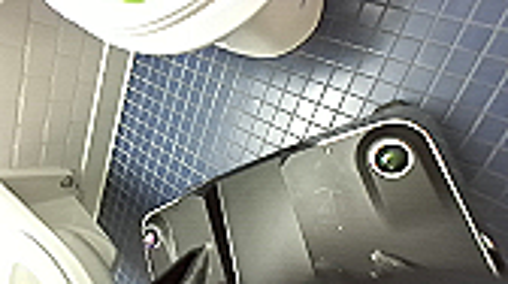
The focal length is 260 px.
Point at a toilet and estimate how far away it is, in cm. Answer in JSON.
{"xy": [258, 28], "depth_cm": 48.7}
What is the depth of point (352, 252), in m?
0.401
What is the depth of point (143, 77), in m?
1.015
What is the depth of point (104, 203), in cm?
121.0
